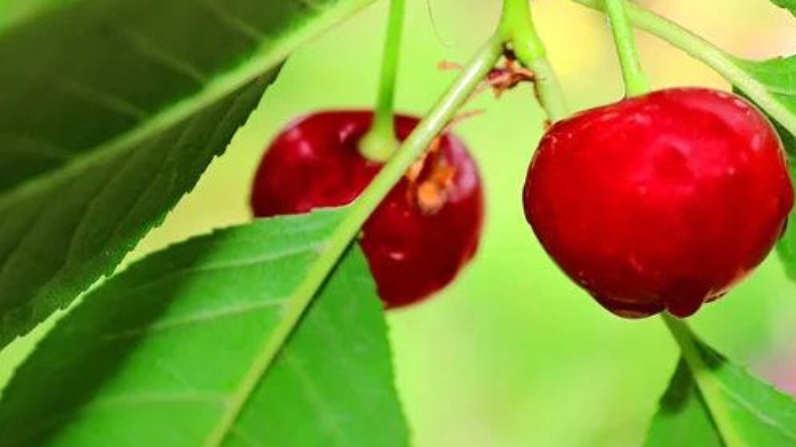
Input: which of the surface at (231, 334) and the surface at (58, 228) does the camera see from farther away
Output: the surface at (231, 334)
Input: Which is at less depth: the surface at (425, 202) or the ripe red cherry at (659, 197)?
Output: the ripe red cherry at (659, 197)
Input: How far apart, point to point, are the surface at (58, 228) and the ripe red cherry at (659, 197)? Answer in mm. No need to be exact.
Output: 44 mm
